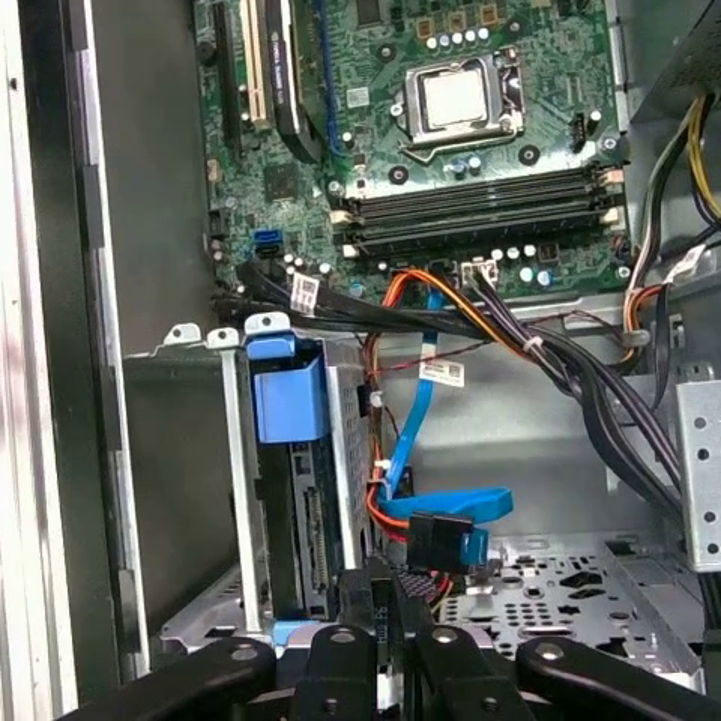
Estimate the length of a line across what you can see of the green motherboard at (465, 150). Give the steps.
Actual size ≈ 25.1 cm
Opposite edges: (206, 150), (624, 150)
Size in the image = 624 − 206 = 418 px
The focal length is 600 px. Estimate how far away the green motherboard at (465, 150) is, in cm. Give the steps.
Depth = focal length × actual size / size in the image = 600 × 25.1 / 418 = 36.0 cm
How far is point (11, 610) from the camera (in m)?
0.429
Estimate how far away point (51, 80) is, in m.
0.223
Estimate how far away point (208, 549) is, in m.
0.324
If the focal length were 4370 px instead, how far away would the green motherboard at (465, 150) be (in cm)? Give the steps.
Depth = focal length × actual size / size in the image = 4370 × 25.1 / 418 = 262.4 cm
